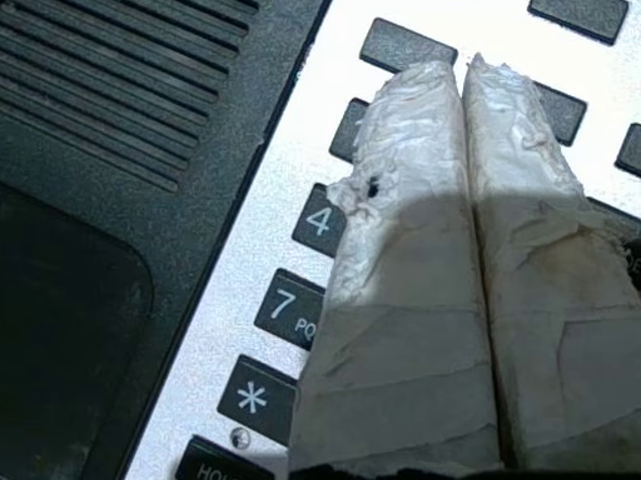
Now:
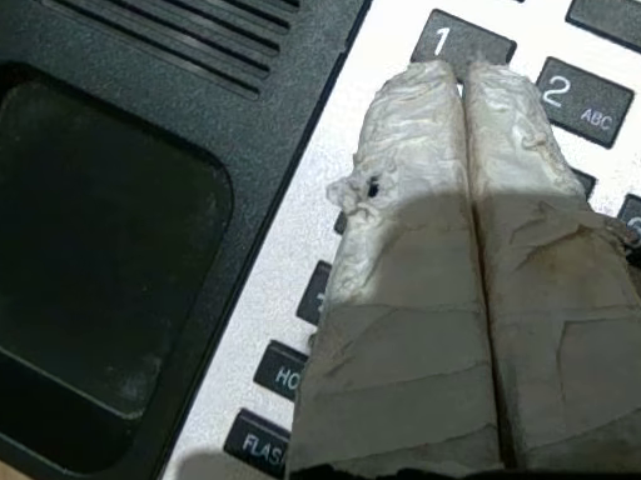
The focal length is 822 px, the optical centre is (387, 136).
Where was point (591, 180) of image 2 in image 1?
hidden
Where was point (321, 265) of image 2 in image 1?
[241, 357]
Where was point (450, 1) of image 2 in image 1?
[369, 91]
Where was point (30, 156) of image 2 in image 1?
out of view
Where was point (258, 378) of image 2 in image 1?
[180, 474]
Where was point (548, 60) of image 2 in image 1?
hidden
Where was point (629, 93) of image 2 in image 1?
hidden
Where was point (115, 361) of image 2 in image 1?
[46, 448]
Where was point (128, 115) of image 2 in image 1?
[51, 205]
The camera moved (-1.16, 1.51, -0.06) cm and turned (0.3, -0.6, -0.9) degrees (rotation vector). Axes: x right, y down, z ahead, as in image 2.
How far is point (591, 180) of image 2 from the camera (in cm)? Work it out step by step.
In image 1: hidden, so can't triangulate
Depth by eye ≈ 12.5 cm
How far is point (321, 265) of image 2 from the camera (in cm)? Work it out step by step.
In image 1: (241, 357)
Lens distortion: small
With the camera's turn undone = (241, 357) rotated by (-0.3, 0.6, 0.9) degrees = (246, 359)
Disparity in y = 359 - 265 = 94 px
Pixels from centre = 359 - 136 = 223 px
Depth = (focal length × move down - pixels from centre × move ahead) / disparity = (822 × 1.51 - 223 × (-0.06)) / 94 = (1241.22 - (-13.38)) / 94 = 1254.6 / 94 = 13.3 cm
